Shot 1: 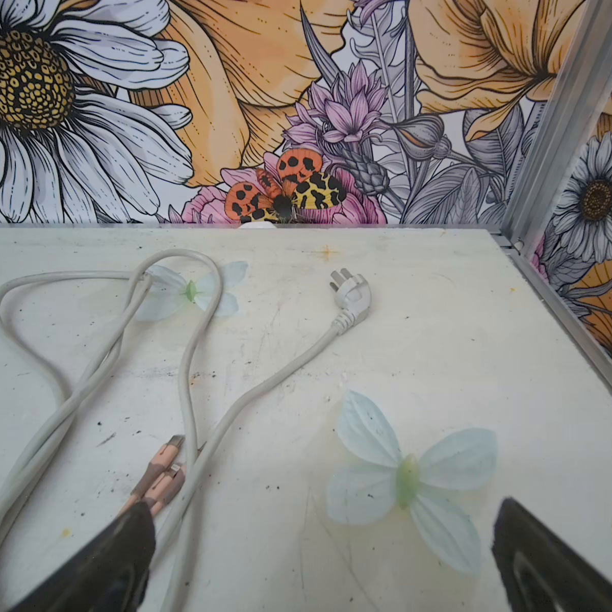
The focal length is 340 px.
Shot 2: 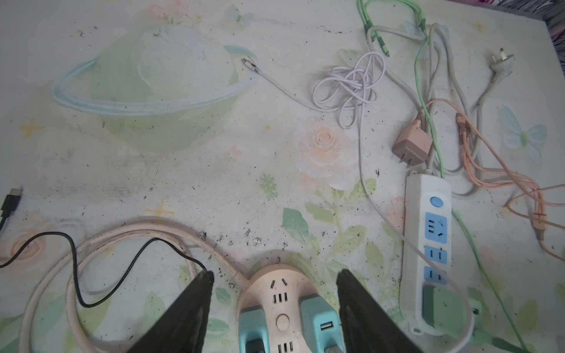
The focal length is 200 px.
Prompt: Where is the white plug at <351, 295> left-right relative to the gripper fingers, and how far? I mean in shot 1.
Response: 26 millimetres right

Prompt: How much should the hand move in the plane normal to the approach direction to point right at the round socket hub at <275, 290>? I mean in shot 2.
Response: 2 millimetres right, 124 millimetres down

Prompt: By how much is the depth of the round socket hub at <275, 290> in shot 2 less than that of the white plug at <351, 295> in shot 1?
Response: 66 millimetres

